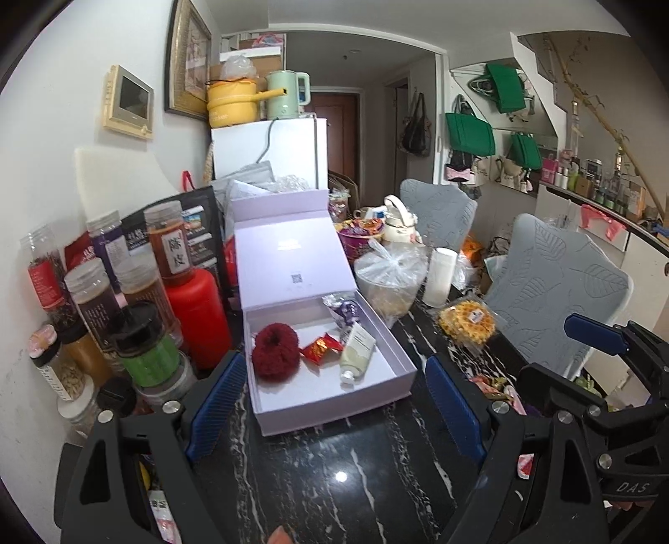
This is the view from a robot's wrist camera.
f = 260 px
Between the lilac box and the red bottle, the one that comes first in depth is the red bottle.
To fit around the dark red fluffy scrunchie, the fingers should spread 7.2 cm.
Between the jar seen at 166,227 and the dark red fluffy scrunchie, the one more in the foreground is the jar.
